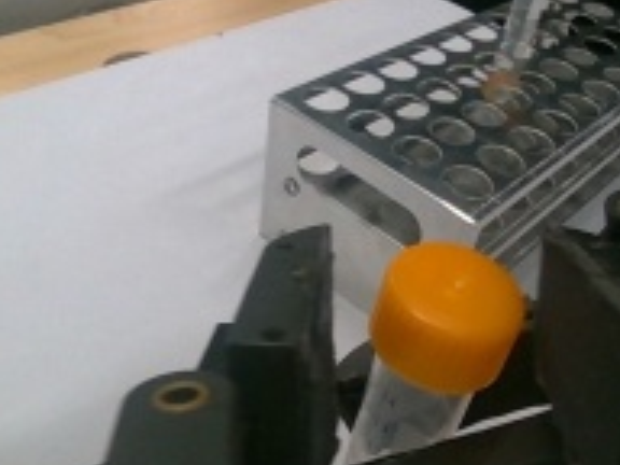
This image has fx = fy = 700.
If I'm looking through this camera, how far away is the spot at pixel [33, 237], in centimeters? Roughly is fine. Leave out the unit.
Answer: 32
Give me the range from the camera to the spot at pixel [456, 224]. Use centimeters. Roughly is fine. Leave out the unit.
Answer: 24
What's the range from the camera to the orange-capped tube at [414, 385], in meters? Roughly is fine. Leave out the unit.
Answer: 0.10
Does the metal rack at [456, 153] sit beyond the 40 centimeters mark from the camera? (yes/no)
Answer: no
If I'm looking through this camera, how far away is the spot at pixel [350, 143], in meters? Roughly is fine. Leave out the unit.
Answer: 0.27
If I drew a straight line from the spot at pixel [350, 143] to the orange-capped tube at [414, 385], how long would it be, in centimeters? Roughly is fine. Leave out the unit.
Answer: 17
